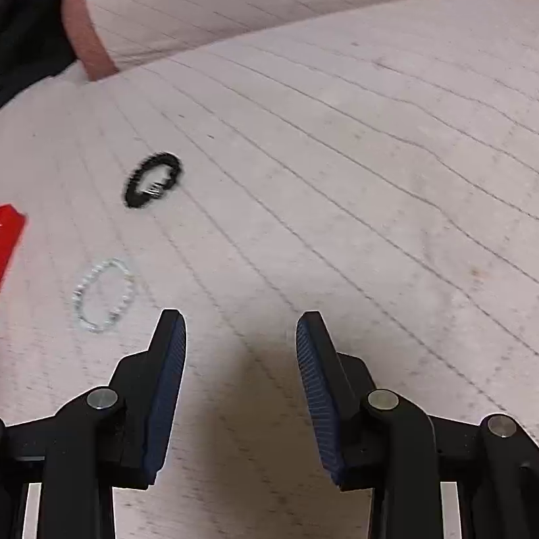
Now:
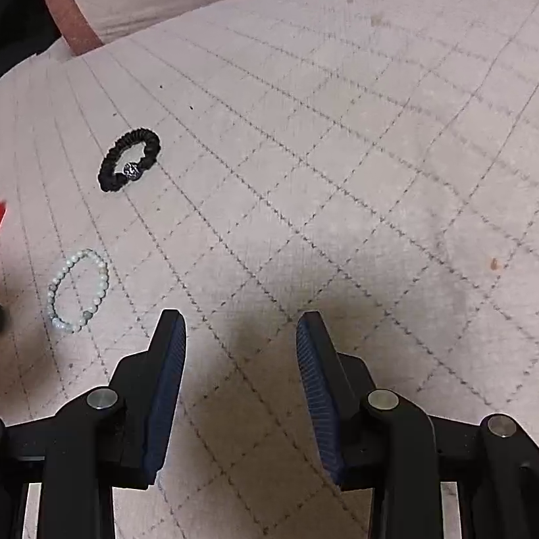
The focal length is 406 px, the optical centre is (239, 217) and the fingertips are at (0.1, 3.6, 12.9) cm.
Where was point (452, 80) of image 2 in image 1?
[444, 119]
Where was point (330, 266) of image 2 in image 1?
[336, 274]
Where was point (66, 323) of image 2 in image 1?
[93, 325]
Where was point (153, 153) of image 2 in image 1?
[174, 175]
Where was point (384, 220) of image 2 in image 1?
[382, 236]
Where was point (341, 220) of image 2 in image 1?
[346, 236]
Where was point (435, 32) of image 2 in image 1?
[431, 75]
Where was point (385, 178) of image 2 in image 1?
[384, 201]
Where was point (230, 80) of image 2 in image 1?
[246, 113]
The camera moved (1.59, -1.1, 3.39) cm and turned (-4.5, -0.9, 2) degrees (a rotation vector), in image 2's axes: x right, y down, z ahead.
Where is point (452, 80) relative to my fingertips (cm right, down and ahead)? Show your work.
Match in image 1: (444, 119)
Lens distortion: too large to triangulate
Estimated depth ≈ 22.3 cm
Right of the camera ≈ 13.6 cm
Down from the camera ≈ -8.7 cm
Offset = (right, down, depth) − fingertips = (13.6, -8.7, 22.3) − (0.1, 3.6, 12.9) = (13.5, -12.3, 9.4) cm
Between the fingers? no
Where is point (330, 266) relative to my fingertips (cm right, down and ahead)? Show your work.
Match in image 1: (336, 274)
Lens distortion: small
Corrected for the turn = (336, 274) rotated by (4.5, 0.9, -2) degrees = (343, 238)
Disparity in y = 238 − 266 = -28 px
Pixels from centre = 238 − 217 = 21 px
Depth = (focal length × move down − pixels from centre × move ahead) / disparity = (406 × (-1.1) − 21 × 3.39) / (-28) = (-446.6 − 71.19) / (-28) = -517.79 / (-28) = 18.5 cm
Right of the camera = (x − centre x) × depth / focal length = (330 − 239) × 18.5 / 406 = 4.1 cm
Down from the camera = (y − centre y) × depth / focal length = (266 − 217) × 18.5 / 406 = 2.2 cm
Offset = (right, down, depth) − fingertips = (4.1, 2.2, 18.5) − (0.1, 3.6, 12.9) = (4.0, -1.4, 5.6) cm
Between the fingers? no
